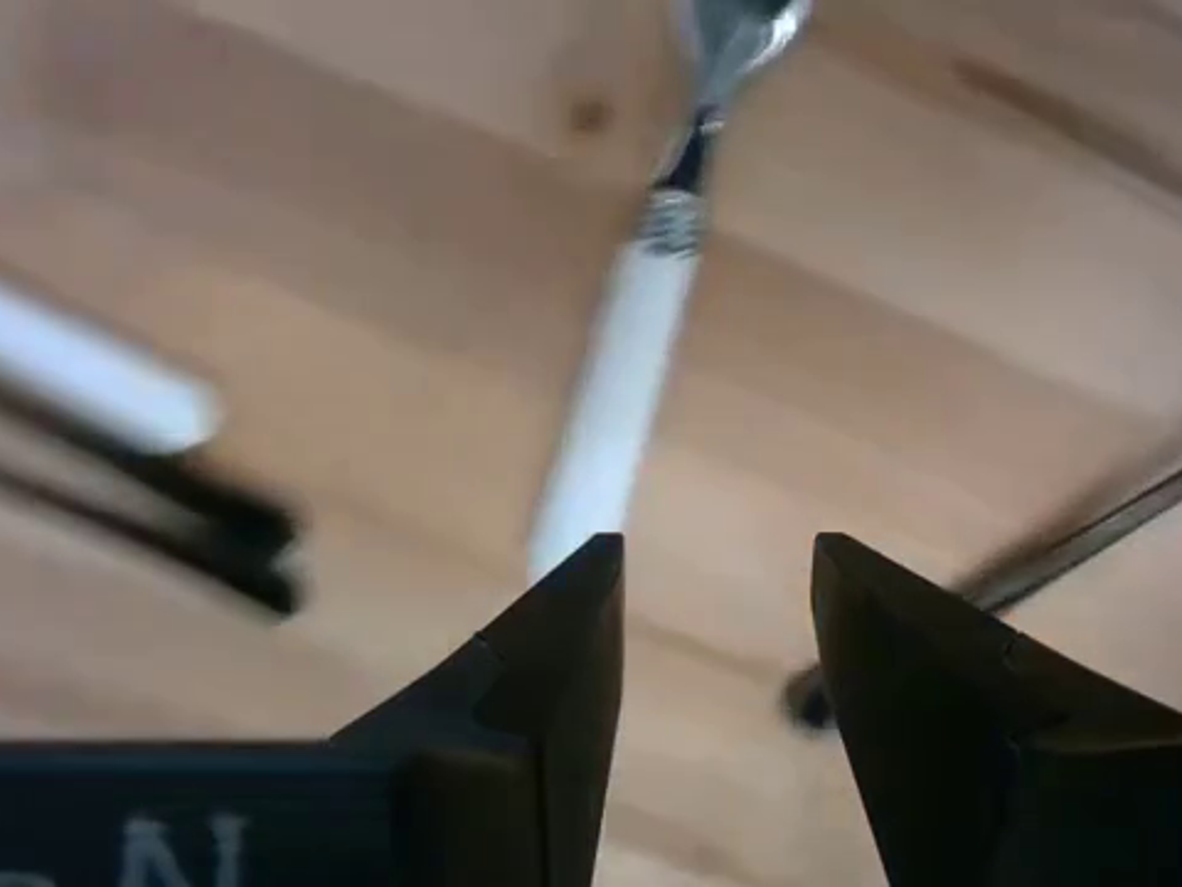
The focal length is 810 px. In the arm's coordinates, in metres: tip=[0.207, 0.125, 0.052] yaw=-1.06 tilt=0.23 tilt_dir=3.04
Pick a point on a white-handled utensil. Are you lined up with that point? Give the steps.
White-handled utensil: at (616, 370)
Spot straight below the gripper: (757, 372)
Gap right in the picture ~ -0.027 m
Gap up in the picture ~ 0.001 m
Picture right, in the arm's axes = (cos(yaw), sin(yaw)) = (cos(-1.06), sin(-1.06)) = (0.489, -0.872)
Picture up, in the arm's axes = (-sin(yaw), cos(yaw)) = (0.872, 0.489)
Move = gap right * picture right + gap up * picture up = -0.027 * (0.489, -0.872) + 0.001 * (0.872, 0.489) = (-0.012, 0.024) m
New position = tip + move = (0.207, 0.125) + (-0.012, 0.024) = (0.195, 0.149) m
Distance to move = sqrt((-0.012)**2 + 0.024**2) = 0.027 m
Lined up (within 0.02 m)? 0.027 >= 0.02, so no
